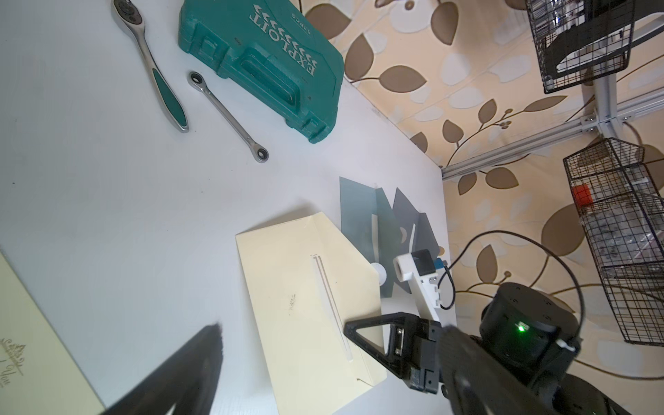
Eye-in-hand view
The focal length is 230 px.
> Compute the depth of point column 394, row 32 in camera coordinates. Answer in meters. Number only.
0.484
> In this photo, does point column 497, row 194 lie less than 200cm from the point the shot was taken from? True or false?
True.
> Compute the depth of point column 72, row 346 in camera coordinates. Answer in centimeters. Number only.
19.2
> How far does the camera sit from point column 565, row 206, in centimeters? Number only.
61.2
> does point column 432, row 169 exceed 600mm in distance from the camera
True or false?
True.
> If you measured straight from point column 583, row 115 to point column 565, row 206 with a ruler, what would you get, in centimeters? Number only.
23.2
